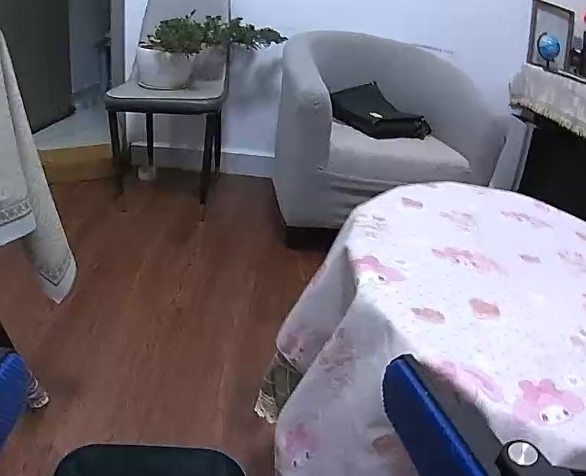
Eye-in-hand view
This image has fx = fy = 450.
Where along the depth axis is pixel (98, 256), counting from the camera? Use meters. The camera is 1.284 m from pixel (98, 256).
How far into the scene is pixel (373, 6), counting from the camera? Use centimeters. Approximately 164.8 cm.
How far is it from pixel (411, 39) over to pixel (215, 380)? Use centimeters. Around 152.3 cm, point to point.
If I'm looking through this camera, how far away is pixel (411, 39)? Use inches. Approximately 67.2 in.
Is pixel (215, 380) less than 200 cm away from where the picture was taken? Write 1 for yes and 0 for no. 1
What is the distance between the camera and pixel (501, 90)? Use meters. 1.785 m from the camera.
